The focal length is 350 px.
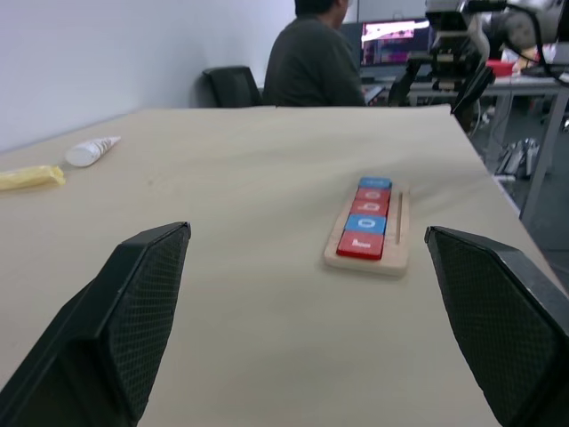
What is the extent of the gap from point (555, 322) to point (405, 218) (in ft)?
0.804

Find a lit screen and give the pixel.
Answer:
(395, 43)

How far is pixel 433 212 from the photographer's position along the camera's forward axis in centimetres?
31.2

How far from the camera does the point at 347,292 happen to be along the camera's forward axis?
0.217 m

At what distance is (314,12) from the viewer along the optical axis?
104.2 centimetres

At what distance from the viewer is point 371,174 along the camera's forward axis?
1.331 feet

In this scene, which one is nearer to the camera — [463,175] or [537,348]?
[537,348]

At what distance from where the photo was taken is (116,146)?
0.597 meters

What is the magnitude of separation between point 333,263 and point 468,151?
31.0 cm

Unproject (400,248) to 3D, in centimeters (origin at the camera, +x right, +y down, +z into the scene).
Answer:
(8.5, 2.4, 25.1)

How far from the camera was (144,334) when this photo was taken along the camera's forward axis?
7.0cm

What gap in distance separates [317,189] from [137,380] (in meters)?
0.322

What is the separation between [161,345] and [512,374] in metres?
0.073

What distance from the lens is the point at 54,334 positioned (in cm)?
5.6

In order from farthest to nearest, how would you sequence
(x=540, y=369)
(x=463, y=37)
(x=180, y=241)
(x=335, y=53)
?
(x=335, y=53) > (x=463, y=37) > (x=180, y=241) > (x=540, y=369)

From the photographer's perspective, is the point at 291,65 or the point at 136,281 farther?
the point at 291,65

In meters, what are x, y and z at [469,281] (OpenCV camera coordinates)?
(0.043, 0.015, 0.080)

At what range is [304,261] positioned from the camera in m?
0.249
